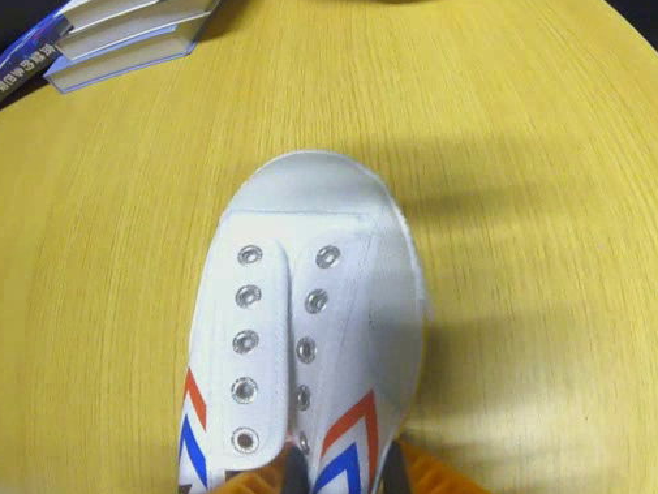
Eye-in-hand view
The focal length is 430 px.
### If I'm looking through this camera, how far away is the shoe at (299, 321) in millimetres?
145 millimetres.

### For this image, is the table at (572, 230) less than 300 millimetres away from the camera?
Yes.

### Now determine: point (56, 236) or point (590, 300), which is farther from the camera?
Point (56, 236).

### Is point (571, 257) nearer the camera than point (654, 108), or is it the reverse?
Point (571, 257).

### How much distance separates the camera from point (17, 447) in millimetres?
193 millimetres.

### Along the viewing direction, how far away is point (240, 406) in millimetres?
133 millimetres.

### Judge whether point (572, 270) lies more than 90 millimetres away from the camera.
Yes.

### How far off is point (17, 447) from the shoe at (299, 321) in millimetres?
232 millimetres.

